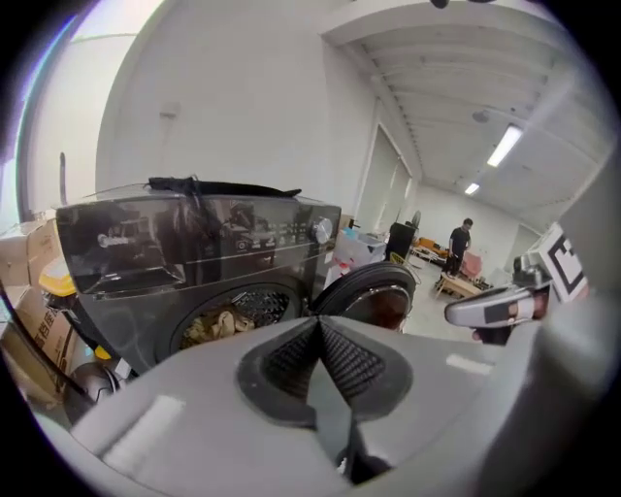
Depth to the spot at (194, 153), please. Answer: 22.4in.
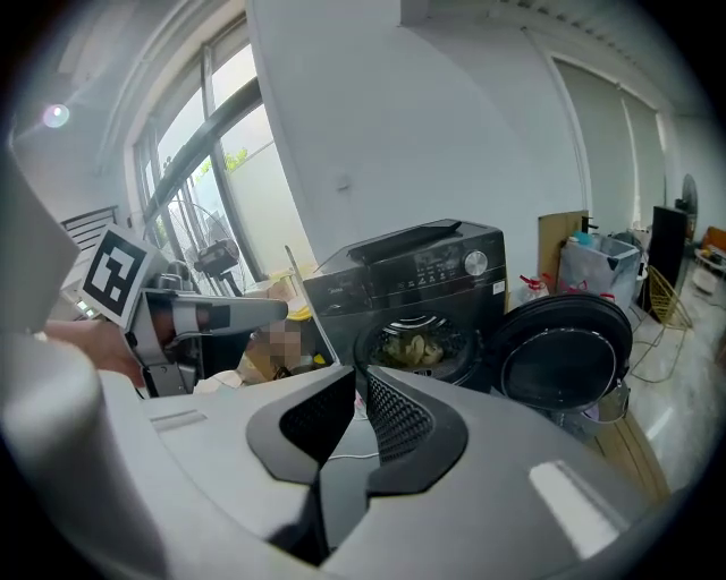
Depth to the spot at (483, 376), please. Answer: 21.2in.
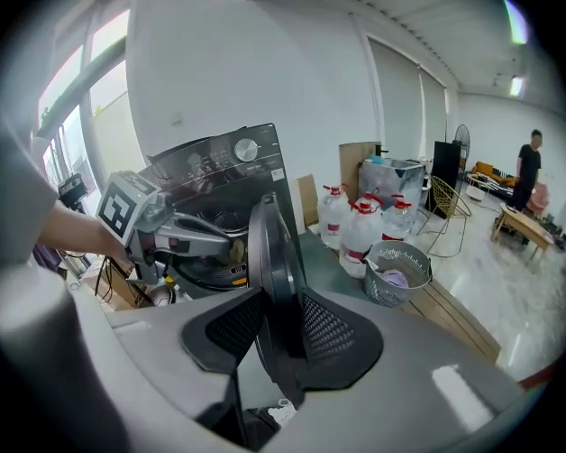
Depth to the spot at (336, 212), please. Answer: 37.8in.
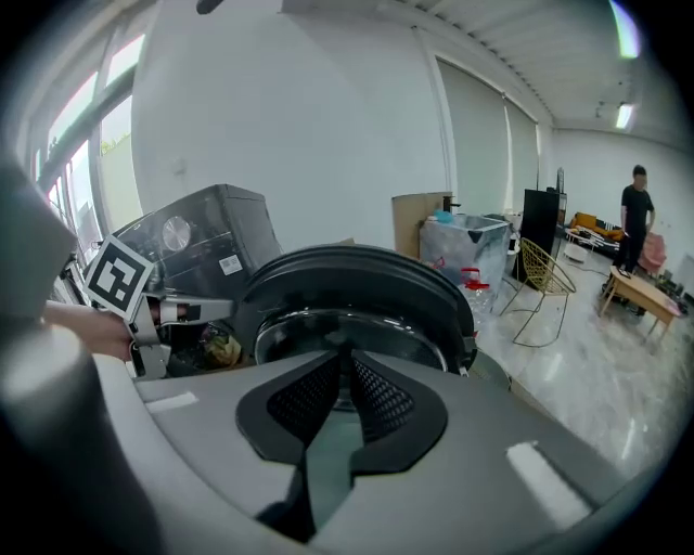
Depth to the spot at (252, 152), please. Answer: 28.8in.
